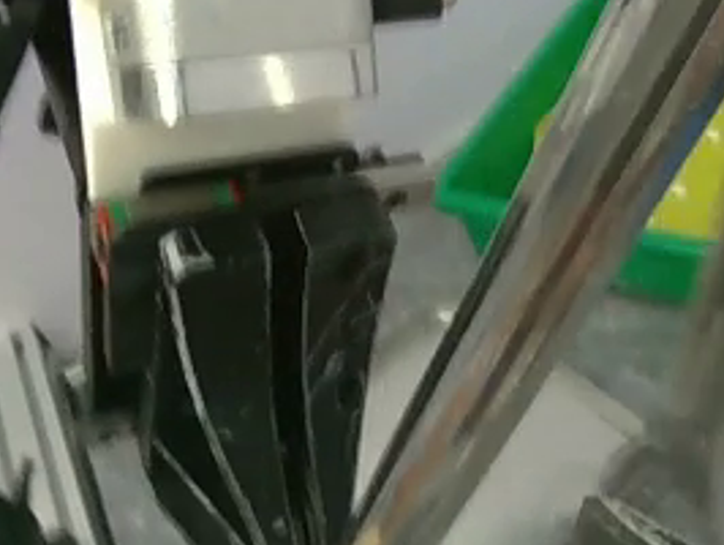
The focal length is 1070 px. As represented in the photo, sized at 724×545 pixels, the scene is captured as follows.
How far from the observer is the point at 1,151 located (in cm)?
72.9

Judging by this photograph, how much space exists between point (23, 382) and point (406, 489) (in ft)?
2.066

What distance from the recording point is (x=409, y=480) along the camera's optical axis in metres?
0.191

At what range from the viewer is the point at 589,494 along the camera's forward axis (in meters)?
0.546

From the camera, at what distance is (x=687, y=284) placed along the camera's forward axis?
0.586 metres

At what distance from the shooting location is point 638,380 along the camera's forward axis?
1.931ft

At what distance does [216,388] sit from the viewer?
22.9cm

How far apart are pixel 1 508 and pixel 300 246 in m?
0.345

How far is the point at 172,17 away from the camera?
17.4 centimetres

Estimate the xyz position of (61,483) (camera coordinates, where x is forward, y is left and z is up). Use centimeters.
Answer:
(67.9, 19.8, -13.9)

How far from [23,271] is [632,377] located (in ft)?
1.474

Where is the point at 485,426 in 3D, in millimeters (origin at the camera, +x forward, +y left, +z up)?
(177, -20, -26)

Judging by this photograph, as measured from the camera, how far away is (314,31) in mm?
184

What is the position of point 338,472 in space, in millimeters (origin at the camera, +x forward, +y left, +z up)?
(247, 6, -47)

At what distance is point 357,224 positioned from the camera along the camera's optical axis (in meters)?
0.230
